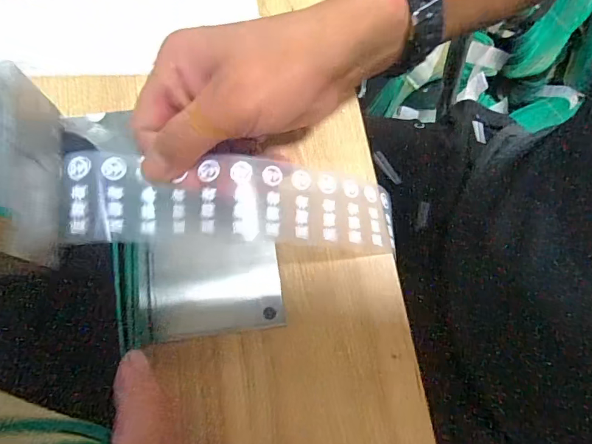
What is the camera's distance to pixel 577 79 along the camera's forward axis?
1016 millimetres

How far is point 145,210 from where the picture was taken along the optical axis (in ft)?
0.702

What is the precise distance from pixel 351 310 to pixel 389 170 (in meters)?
0.273

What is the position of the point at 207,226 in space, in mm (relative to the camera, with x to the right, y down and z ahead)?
(-43, 2, 207)

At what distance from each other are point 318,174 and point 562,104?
1062 millimetres

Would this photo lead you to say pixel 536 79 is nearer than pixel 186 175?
No

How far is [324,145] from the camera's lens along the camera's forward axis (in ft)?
0.886

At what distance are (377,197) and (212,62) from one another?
0.120m

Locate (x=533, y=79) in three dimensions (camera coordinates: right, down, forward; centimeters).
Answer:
(58.9, -35.4, 104.9)

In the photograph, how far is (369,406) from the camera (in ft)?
0.727

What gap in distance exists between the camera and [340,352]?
231 millimetres

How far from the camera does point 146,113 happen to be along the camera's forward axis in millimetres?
210

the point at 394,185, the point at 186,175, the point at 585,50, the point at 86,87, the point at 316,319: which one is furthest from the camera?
the point at 585,50

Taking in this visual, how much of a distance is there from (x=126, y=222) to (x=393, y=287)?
14.9 centimetres

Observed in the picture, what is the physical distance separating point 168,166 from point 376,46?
12.4 centimetres

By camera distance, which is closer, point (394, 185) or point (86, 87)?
point (86, 87)

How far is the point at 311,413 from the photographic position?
8.56 inches

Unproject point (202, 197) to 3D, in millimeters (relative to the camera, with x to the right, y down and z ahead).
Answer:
(-46, -12, 210)

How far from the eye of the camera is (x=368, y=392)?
0.223 m

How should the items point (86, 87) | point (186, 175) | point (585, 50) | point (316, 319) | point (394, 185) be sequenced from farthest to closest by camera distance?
point (585, 50)
point (394, 185)
point (86, 87)
point (316, 319)
point (186, 175)

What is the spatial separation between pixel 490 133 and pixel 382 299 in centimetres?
34.8

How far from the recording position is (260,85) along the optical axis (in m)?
0.191

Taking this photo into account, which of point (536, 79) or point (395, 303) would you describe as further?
point (536, 79)
